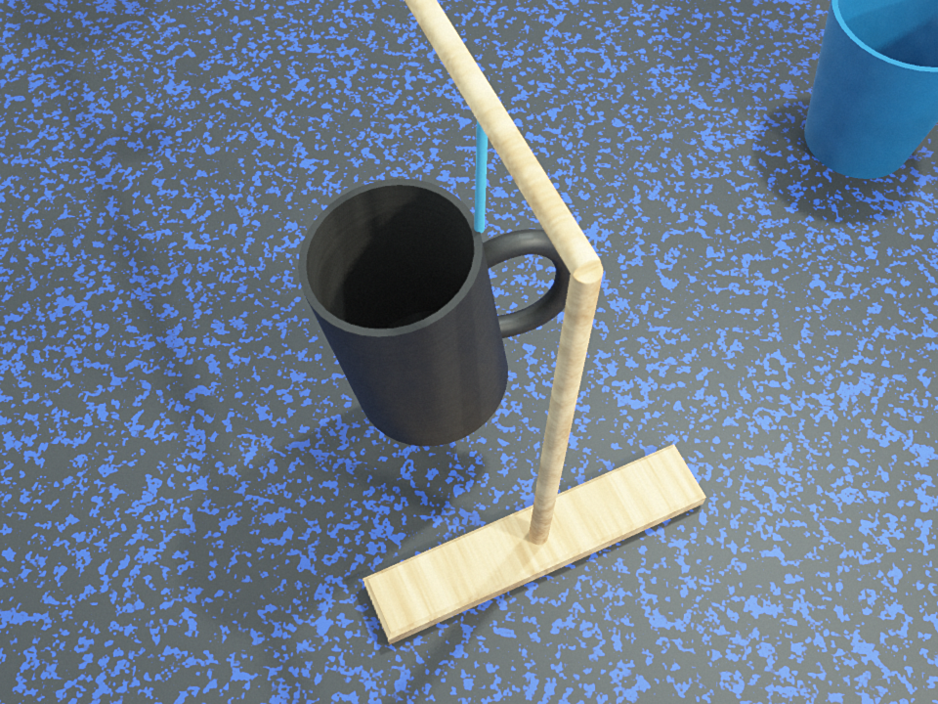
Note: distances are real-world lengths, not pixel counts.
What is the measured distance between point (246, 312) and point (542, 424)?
0.165 meters

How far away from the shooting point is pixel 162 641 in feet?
1.563

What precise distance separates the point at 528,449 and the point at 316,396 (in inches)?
4.29

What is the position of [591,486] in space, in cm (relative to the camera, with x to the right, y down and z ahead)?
(5.7, 6.3, 50.3)

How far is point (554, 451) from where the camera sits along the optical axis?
402 mm

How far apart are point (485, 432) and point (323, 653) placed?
130 mm

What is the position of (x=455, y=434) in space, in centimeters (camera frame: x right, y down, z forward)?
(-0.6, 3.5, 46.0)

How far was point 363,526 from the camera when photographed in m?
0.504

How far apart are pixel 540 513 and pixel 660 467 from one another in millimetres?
80

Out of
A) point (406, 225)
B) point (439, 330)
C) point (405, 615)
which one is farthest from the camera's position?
point (405, 615)

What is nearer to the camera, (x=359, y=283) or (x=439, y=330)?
(x=439, y=330)

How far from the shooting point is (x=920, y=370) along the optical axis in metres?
0.550

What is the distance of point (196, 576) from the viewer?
49.2 centimetres

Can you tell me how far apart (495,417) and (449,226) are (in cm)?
14.0

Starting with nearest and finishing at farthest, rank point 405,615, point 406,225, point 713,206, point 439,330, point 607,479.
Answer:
point 439,330 < point 406,225 < point 405,615 < point 607,479 < point 713,206

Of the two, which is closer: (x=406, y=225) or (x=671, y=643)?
(x=406, y=225)

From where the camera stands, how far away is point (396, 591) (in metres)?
0.477

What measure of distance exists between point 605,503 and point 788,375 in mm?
125

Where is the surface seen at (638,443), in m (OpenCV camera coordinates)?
(0.083, 0.045, 0.527)

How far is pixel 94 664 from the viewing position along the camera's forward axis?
1.546 feet

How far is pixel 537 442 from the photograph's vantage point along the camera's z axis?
1.729 feet

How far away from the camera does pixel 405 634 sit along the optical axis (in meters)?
0.472
